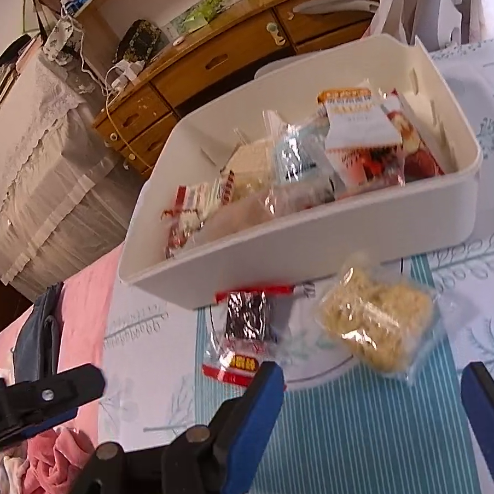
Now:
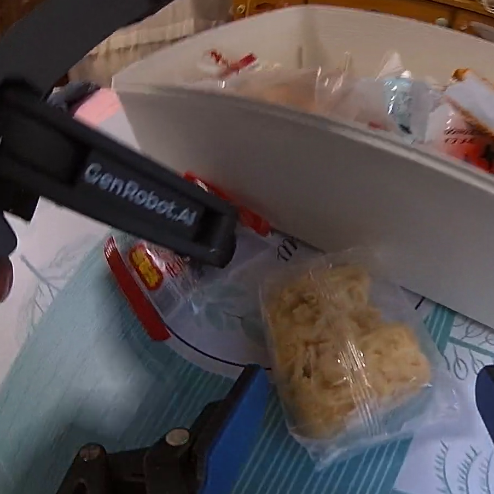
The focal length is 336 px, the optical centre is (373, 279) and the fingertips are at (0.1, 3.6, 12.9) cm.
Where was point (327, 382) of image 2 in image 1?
[381, 339]
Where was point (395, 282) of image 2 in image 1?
[378, 264]
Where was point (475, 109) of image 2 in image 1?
[348, 142]
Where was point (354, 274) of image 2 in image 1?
[355, 277]
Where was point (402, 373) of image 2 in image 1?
[414, 308]
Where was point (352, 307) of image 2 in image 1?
[366, 294]
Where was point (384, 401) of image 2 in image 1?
[414, 327]
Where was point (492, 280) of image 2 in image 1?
[425, 228]
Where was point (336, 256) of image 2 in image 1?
[339, 274]
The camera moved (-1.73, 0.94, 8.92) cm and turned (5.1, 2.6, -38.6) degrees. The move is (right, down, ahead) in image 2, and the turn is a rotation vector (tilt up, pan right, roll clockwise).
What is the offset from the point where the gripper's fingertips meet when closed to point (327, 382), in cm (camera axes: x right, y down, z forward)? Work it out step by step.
Same point in image 1: (381, 339)
Lens distortion: too large to triangulate
Estimated depth ≈ 11.7 cm
Right of the camera = (x - centre x) * depth / focal length = (327 - 373) * 11.7 / 336 = -1.6 cm
Down from the camera = (y - centre y) * depth / focal length = (382 - 279) * 11.7 / 336 = 3.6 cm
Offset = (right, down, depth) - fingertips = (-1.6, 3.6, 11.7) - (0.1, 3.6, 12.9) = (-1.7, 0.0, -1.2) cm
Would the fingertips close on that exact spot? yes
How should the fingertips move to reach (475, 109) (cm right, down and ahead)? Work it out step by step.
Same point in image 1: (348, 142)
Lens distortion: too large to triangulate
Estimated depth ≈ 13.7 cm
Right of the camera ≈ 4.8 cm
Down from the camera ≈ -8.0 cm
Offset = (right, down, depth) - fingertips = (4.8, -8.0, 13.7) - (0.1, 3.6, 12.9) = (4.7, -11.6, 0.8) cm
Would the fingertips close on that exact spot? no
